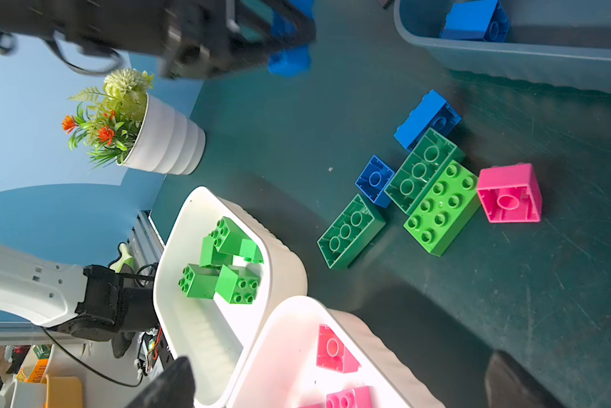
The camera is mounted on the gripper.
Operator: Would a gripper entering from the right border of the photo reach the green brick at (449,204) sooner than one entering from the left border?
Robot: yes
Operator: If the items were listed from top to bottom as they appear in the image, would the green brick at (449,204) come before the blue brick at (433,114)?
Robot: no
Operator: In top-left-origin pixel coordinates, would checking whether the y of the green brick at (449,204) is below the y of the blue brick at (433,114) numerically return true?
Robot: no
